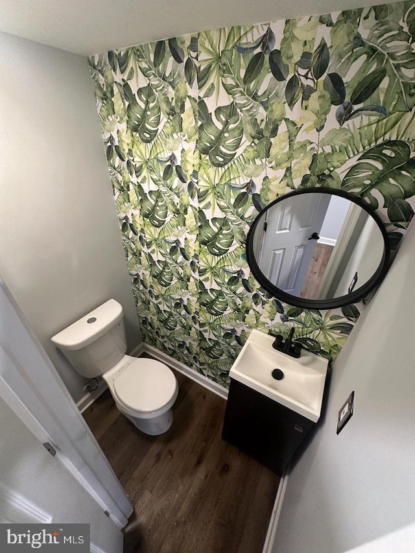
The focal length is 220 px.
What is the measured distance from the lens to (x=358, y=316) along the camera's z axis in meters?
1.01

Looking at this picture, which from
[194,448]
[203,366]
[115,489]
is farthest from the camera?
[203,366]

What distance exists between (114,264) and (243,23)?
1.45 meters

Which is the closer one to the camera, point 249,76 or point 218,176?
point 249,76

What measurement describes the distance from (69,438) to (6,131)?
1.23 metres

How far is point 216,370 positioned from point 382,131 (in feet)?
5.49

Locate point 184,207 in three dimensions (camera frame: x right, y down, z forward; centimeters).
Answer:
(-13, -38, 123)

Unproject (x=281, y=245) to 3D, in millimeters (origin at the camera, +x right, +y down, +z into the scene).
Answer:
(368, -156, 1104)

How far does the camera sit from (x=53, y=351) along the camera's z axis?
1408 mm

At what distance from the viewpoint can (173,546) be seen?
3.86ft

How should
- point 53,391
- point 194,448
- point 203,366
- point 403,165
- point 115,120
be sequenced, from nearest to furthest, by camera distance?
point 53,391 < point 403,165 < point 115,120 < point 194,448 < point 203,366

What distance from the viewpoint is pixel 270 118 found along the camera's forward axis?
839mm

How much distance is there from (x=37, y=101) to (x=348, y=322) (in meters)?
1.76

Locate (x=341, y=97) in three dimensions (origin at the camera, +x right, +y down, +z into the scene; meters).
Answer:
(0.44, -0.58, 0.72)

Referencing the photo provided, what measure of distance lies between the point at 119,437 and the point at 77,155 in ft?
6.13

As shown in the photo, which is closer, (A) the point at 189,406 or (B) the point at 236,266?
(B) the point at 236,266

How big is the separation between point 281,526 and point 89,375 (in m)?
1.38

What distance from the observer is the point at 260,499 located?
4.37ft

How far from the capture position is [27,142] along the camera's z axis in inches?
39.8

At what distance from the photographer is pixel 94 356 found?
146cm

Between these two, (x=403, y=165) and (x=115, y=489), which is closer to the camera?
(x=403, y=165)

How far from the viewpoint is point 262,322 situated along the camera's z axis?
1.32 metres

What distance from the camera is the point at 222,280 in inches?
52.0
